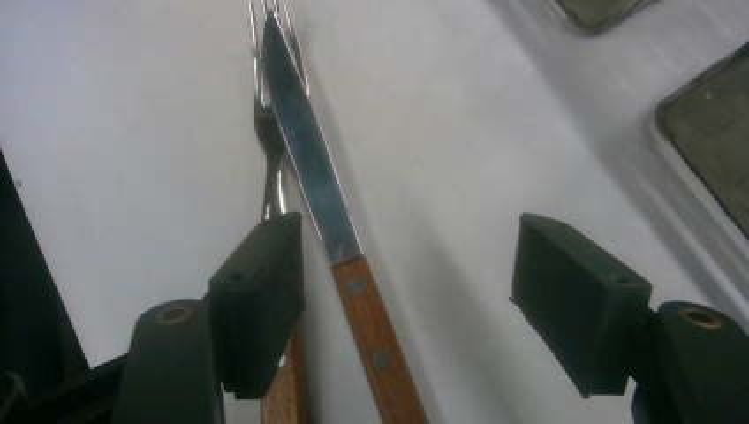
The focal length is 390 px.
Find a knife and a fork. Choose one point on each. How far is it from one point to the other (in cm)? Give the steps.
Knife: at (384, 361), depth ~ 13.3 cm
Fork: at (285, 401), depth ~ 13.1 cm
Offset across the image ~ 3.6 cm
Depth offset = 13.3 - 13.1 = 0.2 cm
Total distance = sqrt(offset across the image**2 + depth offset**2) = sqrt(3.6**2 + 0.2**2) = 3.6 cm
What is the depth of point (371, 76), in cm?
16.5
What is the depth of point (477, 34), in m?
0.17
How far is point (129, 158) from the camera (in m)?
0.17
